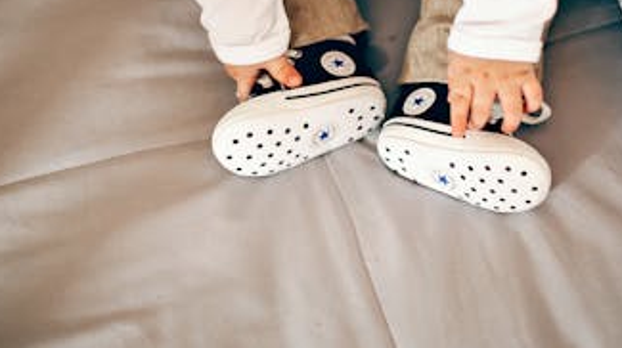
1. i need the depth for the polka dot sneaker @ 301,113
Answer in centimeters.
around 87.7 centimeters
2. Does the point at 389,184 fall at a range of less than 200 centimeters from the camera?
yes
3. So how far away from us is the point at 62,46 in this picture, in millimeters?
around 970 millimeters
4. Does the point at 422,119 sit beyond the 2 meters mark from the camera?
no
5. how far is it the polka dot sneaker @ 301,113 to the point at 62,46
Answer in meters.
around 0.209 meters
